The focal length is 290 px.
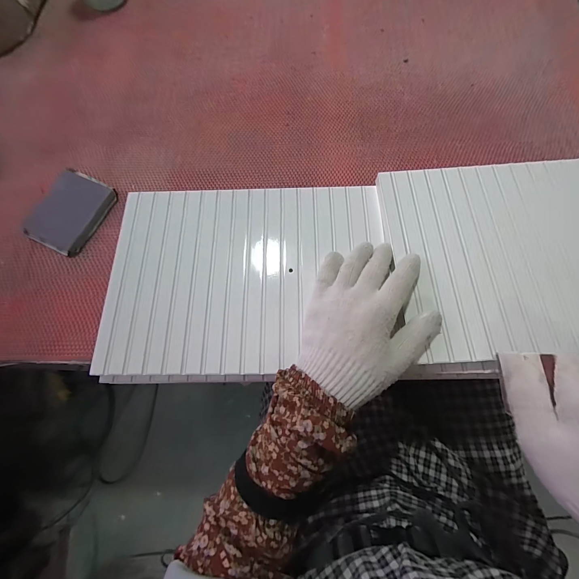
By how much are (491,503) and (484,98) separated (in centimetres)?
64.7

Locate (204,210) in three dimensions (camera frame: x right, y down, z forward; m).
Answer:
(-0.105, -0.097, 0.357)

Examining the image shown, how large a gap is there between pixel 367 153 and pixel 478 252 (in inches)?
17.49

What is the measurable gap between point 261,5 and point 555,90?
0.607 metres

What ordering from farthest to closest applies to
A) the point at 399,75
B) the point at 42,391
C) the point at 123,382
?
the point at 42,391, the point at 399,75, the point at 123,382

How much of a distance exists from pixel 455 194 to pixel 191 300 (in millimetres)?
792

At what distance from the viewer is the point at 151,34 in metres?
0.612

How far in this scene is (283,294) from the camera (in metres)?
0.321

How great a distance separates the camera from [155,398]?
3.532 ft

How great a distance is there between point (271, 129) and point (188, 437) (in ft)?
3.553

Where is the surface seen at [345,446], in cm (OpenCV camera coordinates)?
(4.4, 12.3, 22.8)

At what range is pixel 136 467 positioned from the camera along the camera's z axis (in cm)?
101.7

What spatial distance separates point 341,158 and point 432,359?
0.378 metres

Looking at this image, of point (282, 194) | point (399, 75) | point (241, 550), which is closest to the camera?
point (241, 550)

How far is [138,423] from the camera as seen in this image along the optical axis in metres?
1.050

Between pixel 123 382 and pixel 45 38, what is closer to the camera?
pixel 123 382

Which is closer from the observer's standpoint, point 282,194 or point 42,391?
point 282,194

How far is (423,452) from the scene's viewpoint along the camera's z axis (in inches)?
16.01

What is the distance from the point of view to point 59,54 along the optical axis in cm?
59.8

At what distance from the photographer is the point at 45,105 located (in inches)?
21.65

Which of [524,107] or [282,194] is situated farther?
[524,107]

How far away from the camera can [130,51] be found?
1.949 ft

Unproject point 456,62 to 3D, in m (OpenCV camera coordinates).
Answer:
(0.321, -0.436, 0.558)
